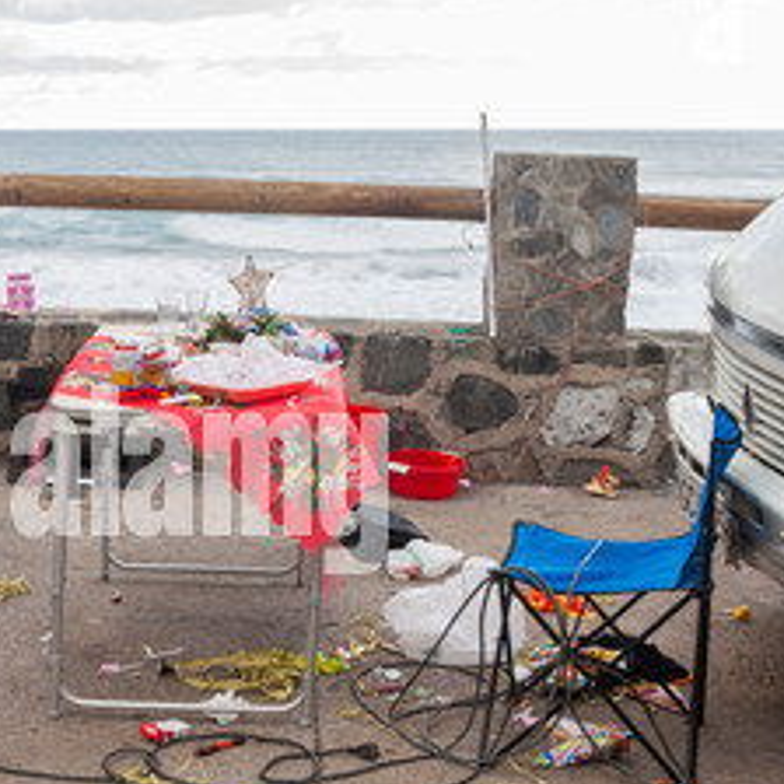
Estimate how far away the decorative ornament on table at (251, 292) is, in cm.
506.6
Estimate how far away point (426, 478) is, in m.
6.199
